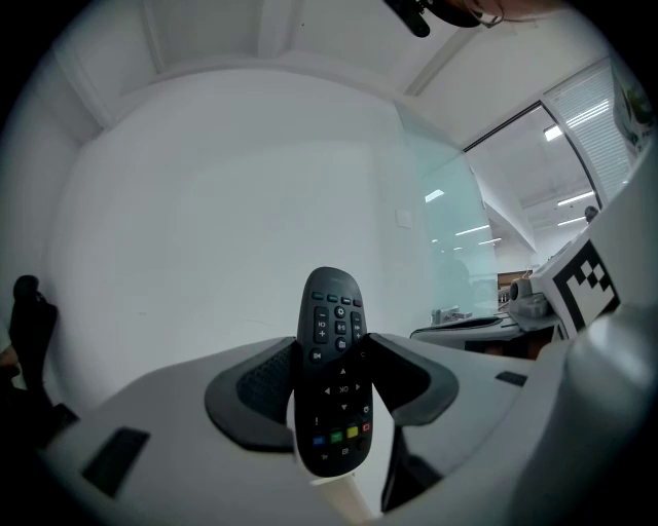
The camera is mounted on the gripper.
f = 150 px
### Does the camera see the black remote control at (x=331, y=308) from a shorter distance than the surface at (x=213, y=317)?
yes

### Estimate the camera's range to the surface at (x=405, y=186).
0.660 metres

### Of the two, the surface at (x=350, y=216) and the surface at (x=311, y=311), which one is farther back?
the surface at (x=350, y=216)

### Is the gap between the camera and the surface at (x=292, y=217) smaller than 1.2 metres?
yes

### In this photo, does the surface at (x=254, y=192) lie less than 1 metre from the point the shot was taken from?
yes

